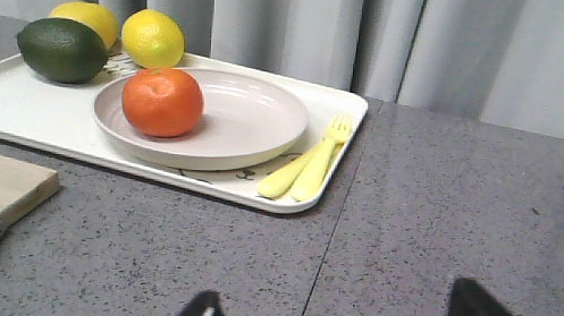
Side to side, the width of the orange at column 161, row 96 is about 0.070 meters.
